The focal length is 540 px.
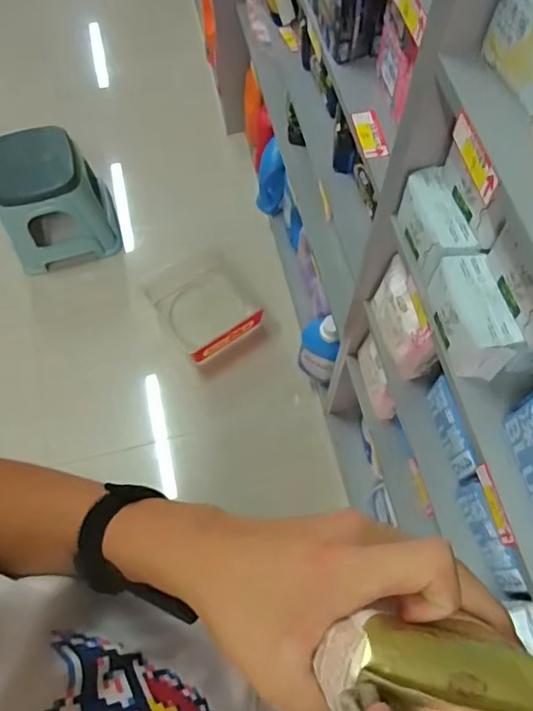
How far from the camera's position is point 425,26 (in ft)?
1.722

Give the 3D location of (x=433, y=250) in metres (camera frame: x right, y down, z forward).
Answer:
(0.198, -0.122, 0.620)

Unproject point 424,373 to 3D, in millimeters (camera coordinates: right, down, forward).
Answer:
(261, 31, 855)

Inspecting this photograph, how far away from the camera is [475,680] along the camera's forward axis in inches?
8.52

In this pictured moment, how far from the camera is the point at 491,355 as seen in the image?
57.5 centimetres

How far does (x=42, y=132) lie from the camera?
1.674 meters

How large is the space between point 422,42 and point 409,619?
1.752 feet

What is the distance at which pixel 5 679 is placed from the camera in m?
0.248

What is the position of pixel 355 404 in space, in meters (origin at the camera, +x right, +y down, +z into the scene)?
(0.260, 0.142, 1.504)

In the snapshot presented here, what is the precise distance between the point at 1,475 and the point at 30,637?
13.8 cm

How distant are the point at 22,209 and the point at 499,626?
1.713 metres

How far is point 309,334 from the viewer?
1.400 metres

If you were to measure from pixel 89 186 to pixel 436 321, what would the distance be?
138.6cm

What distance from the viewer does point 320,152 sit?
4.995 feet

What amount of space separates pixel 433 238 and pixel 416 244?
0.044 meters

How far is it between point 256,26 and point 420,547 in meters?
1.625

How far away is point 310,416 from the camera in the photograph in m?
1.628

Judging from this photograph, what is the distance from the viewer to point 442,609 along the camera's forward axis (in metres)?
0.229
